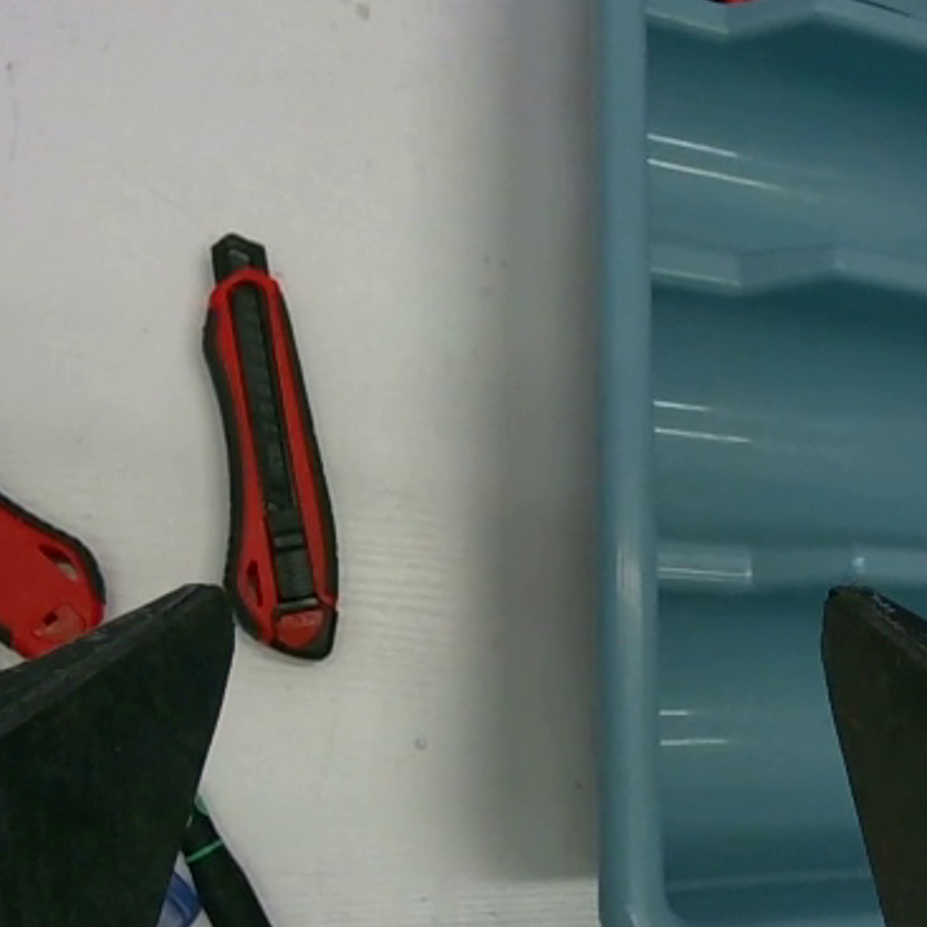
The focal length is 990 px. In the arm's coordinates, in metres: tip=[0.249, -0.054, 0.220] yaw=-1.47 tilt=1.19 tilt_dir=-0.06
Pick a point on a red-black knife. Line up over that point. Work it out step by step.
Red-black knife: at (271, 478)
Spot straight below the gripper: (327, 702)
Error right in the image ≈ -0.026 m
Error up in the image ≈ 0.075 m
Image right, in the arm's axes = (cos(yaw), sin(yaw)) = (cos(-1.47), sin(-1.47)) = (0.101, -0.995)
Image up, in the arm's axes = (-sin(yaw), cos(yaw)) = (0.995, 0.101)
Move = error right · image right + error up · image up = -0.026 · (0.101, -0.995) + 0.075 · (0.995, 0.101) = (0.072, 0.033) m
Target = tip + move = (0.249, -0.054) + (0.072, 0.033) = (0.321, -0.021) m
Length of the move = √(0.072² + 0.033²) = 0.079 m
Lined up before moving (within 0.02 m)? 0.079 ≥ 0.02, so no
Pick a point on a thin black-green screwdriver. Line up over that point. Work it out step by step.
Thin black-green screwdriver: at (231, 900)
Spot straight below the gripper: (327, 702)
Error right in the image ≈ -0.029 m
Error up in the image ≈ -0.064 m
Image right, in the arm's axes = (cos(yaw), sin(yaw)) = (cos(-1.47), sin(-1.47)) = (0.101, -0.995)
Image up, in the arm's axes = (-sin(yaw), cos(yaw)) = (0.995, 0.101)
Move = error right · image right + error up · image up = -0.029 · (0.101, -0.995) + (-0.064) · (0.995, 0.101) = (-0.067, 0.022) m
Target = tip + move = (0.249, -0.054) + (-0.067, 0.022) = (0.182, -0.032) m
Length of the move = √((-0.067)² + 0.022²) = 0.071 m
Lined up before moving (within 0.02 m)? 0.071 ≥ 0.02, so no
